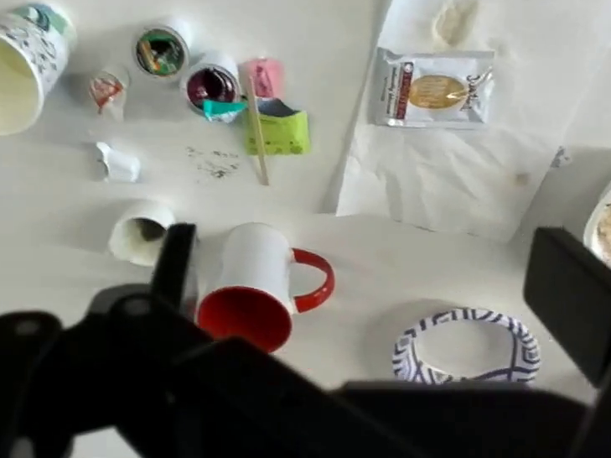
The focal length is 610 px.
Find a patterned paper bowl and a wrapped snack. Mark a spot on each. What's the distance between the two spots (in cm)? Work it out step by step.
Patterned paper bowl: at (466, 317), depth ≈ 64.9 cm
Wrapped snack: at (435, 89), depth ≈ 52.2 cm
Offset across the image ≈ 23.2 cm
Depth offset = 64.9 − 52.2 = 12.7 cm
Total distance = √(offset across the image² + depth offset²) = √(23.2² + 12.7²) = 26.4 cm
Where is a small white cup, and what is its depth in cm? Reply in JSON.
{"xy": [142, 234], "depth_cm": 62.7}
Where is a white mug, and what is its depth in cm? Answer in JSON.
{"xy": [253, 263], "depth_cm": 57.3}
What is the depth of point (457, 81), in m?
0.519
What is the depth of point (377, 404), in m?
0.093
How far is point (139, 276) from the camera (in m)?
0.700
